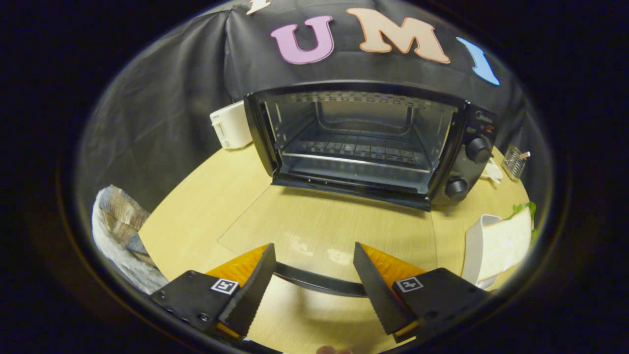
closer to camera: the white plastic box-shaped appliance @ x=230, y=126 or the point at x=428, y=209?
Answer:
the point at x=428, y=209
